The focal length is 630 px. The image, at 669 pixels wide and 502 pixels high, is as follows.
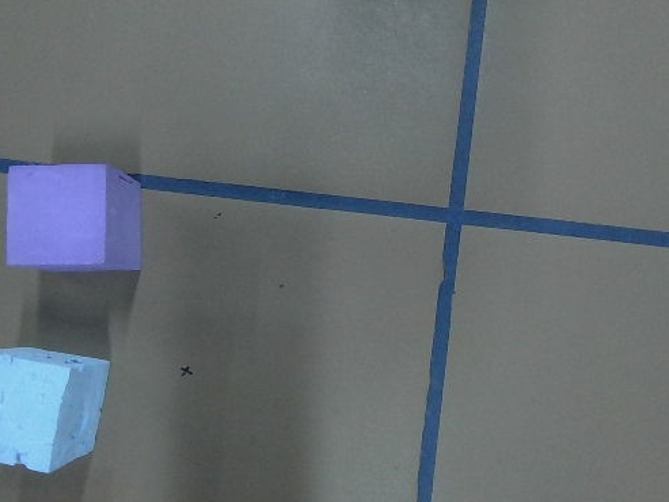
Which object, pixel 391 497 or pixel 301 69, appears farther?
pixel 301 69

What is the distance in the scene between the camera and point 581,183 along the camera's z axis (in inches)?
16.36

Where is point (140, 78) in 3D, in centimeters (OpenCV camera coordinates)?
(-13.3, -11.9, 43.4)

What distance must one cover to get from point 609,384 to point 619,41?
22.8 cm

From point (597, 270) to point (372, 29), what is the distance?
0.221 metres

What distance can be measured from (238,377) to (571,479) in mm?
225

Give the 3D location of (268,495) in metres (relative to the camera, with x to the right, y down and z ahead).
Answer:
(-0.043, 0.159, 0.405)

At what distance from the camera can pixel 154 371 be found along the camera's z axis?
0.416m

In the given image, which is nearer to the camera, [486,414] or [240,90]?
[486,414]

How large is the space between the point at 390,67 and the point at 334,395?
0.733 ft

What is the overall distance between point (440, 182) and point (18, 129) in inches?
11.48

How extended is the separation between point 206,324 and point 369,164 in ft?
0.501

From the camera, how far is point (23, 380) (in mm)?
361

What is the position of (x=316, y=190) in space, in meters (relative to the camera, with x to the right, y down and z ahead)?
(-0.012, -0.041, 0.422)

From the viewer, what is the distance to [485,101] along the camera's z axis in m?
0.423

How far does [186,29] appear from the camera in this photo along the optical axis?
0.436 metres

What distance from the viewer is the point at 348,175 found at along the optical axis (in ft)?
1.386

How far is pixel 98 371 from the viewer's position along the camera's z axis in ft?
1.311

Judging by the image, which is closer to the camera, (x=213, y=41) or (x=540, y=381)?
(x=540, y=381)

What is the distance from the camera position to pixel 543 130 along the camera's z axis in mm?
420

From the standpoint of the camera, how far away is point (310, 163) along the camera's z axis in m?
0.424
